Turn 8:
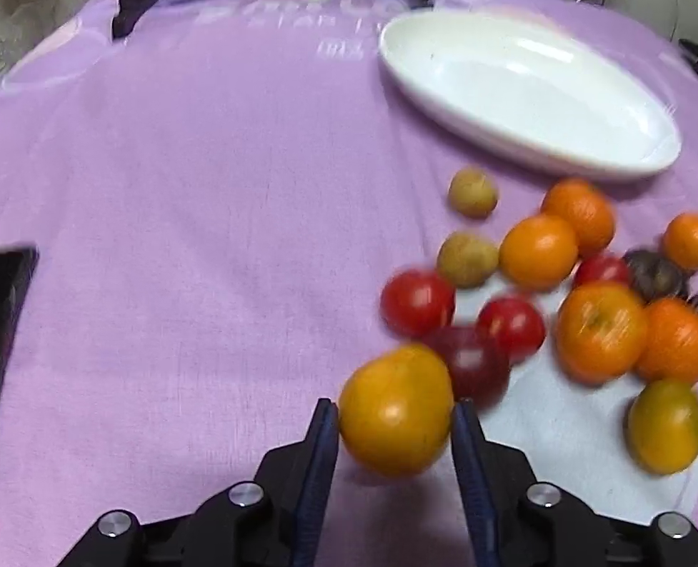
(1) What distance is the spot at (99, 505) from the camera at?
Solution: In this image, the depth of the spot at (99, 505) is roughly 136 millimeters.
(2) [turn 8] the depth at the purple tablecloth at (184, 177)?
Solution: The distance between the lens and the purple tablecloth at (184, 177) is 241 millimeters.
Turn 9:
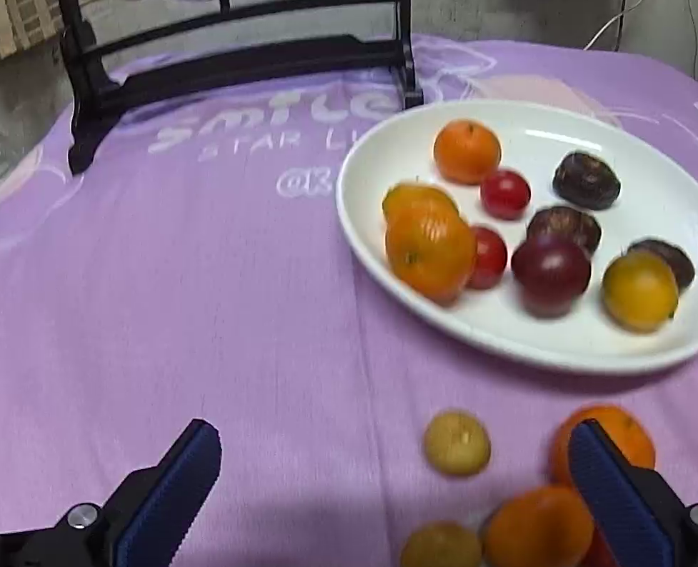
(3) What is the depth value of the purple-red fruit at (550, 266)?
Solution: As far as I can tell, the purple-red fruit at (550, 266) is 186 millimeters from the camera.
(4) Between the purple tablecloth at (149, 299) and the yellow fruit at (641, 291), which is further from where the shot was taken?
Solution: For the yellow fruit at (641, 291) versus the purple tablecloth at (149, 299), the deeper object is the purple tablecloth.
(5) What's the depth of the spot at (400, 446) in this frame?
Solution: In camera coordinates, the spot at (400, 446) has a depth of 173 millimeters.
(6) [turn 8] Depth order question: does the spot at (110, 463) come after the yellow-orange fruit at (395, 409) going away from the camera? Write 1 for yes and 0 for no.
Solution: 1
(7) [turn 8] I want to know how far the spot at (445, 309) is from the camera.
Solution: The distance from the camera to the spot at (445, 309) is 174 millimeters.
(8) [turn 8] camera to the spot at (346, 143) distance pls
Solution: Measured from the camera, the spot at (346, 143) is 265 millimeters away.
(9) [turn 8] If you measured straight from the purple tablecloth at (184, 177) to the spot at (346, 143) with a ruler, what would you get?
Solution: Going straight from the purple tablecloth at (184, 177) to the spot at (346, 143) covers 101 millimeters.
